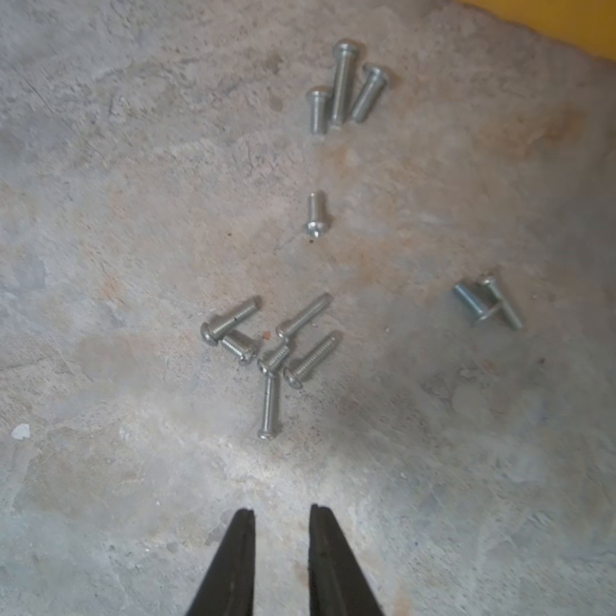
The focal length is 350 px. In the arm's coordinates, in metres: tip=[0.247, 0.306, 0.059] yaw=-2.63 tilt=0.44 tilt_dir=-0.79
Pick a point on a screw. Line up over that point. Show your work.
Screw: at (294, 375)
Where the gripper would land: (298, 454)
Gap right in the image ~ -0.001 m
Gap up in the image ~ 0.031 m
Image right, in the arm's axes = (cos(yaw), sin(yaw)) = (cos(-2.63), sin(-2.63)) = (-0.872, -0.490)
Image up, in the arm's axes = (-sin(yaw), cos(yaw)) = (0.490, -0.872)
Move = gap right * image right + gap up * image up = -0.001 * (-0.872, -0.490) + 0.031 * (0.490, -0.872) = (0.016, -0.027) m
Target = tip + move = (0.247, 0.306) + (0.016, -0.027) = (0.263, 0.279) m
Distance to move = sqrt(0.016**2 + (-0.027)**2) = 0.031 m
Lined up to begin with (within 0.02 m)? 0.031 >= 0.02, so no
